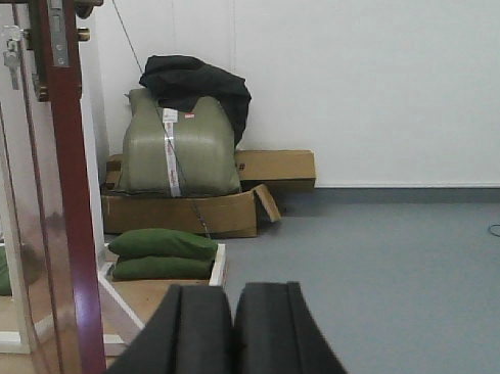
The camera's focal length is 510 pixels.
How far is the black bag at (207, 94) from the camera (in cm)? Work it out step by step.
Real size ~ 62.3 cm
Edge pixels: (147, 63), (247, 116)
Apparent size = sqrt((247 - 147)**2 + (116 - 63)**2) = 113 px
Depth = focal length * real size / apparent size = 510 * 62.3 / 113 = 281.2 cm
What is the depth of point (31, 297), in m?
1.429
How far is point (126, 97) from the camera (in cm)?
305.2
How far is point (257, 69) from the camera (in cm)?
294.7
